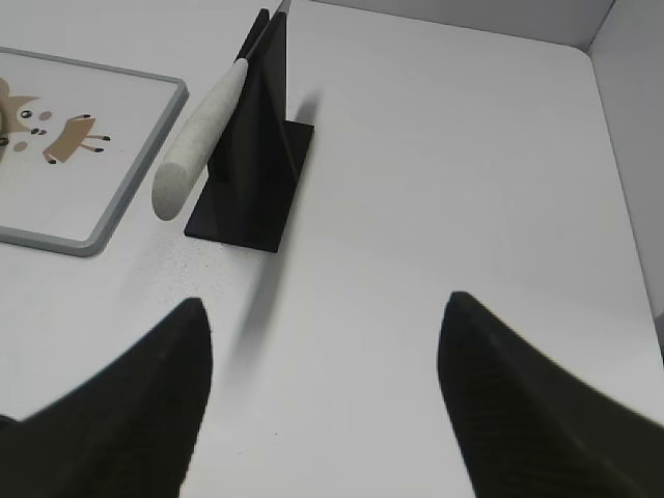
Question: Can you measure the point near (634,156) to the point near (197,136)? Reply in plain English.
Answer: It comes to 42.0 cm.

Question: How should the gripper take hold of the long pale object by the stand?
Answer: Close gently around its sides

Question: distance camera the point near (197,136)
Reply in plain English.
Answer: Its depth is about 27.8 cm.

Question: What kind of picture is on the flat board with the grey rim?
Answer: A cartoon animal

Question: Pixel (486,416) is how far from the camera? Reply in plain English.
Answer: Close to 9.4 cm.

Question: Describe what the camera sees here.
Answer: A mostly bare white surface is seen from above, with two dark gripper fingers reaching in from the bottom. Toward the upper left, a black upright stand on a flat base has a long, pale, round-ended object against it. Beside it is a white board with a grey rim, partly cut off by the edge of the photo.

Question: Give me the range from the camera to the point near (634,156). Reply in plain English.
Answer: It's roughly 49.1 cm from the lens.

